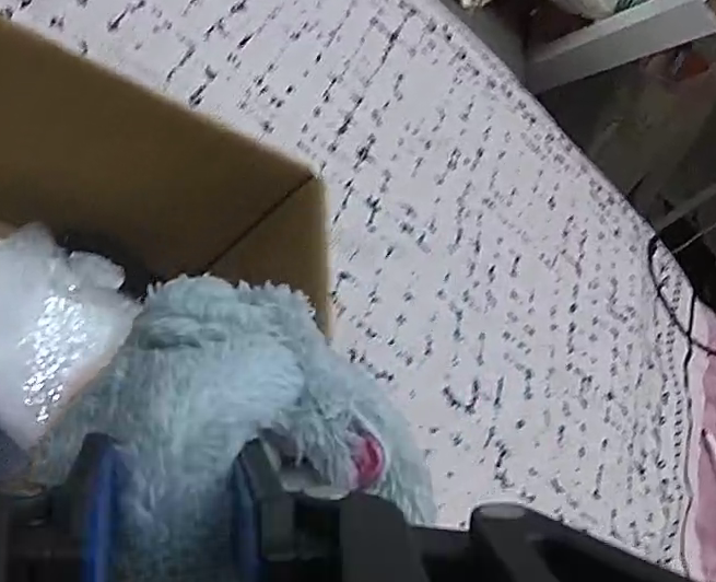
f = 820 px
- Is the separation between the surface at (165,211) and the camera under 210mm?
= No
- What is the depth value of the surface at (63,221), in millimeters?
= 293
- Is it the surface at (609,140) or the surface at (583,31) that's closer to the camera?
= surface at (583,31)
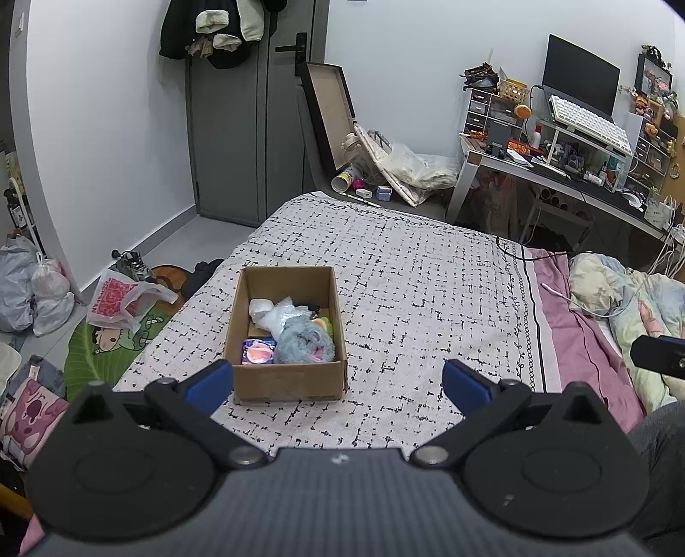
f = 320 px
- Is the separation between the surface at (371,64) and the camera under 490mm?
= No
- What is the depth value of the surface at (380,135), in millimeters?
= 1054
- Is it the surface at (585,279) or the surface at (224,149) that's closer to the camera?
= surface at (585,279)
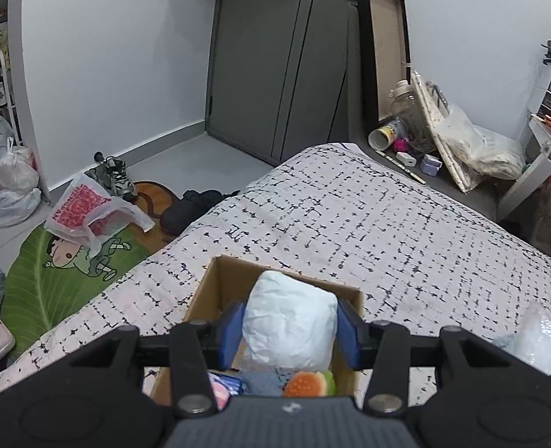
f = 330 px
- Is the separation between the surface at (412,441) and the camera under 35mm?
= No
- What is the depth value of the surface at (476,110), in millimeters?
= 891
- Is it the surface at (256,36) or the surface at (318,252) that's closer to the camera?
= surface at (318,252)
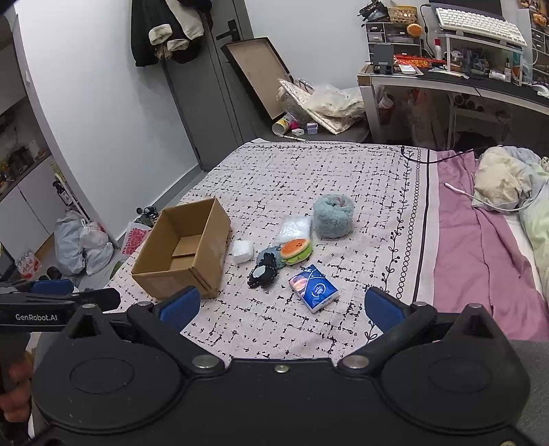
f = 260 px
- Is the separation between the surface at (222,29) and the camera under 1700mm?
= Yes
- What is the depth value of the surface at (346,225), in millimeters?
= 448
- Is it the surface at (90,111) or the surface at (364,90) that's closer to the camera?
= surface at (364,90)
